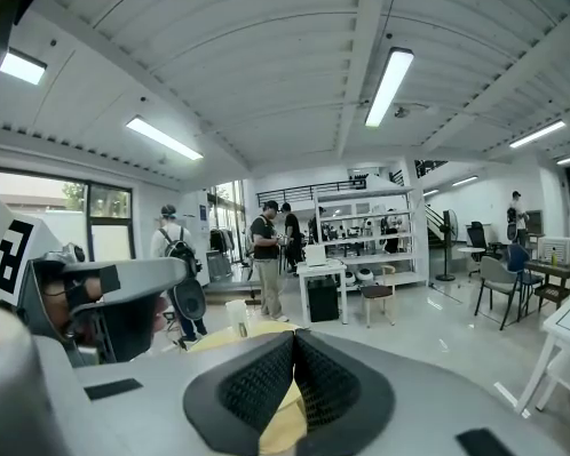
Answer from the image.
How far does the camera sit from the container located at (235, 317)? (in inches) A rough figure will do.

About 27 inches

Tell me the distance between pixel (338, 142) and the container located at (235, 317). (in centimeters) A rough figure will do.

About 329 centimeters

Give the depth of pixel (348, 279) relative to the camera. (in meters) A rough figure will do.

About 2.87 meters

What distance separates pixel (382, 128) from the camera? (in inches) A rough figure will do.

About 103 inches

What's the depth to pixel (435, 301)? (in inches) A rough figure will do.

About 74 inches

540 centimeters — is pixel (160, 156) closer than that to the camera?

Yes

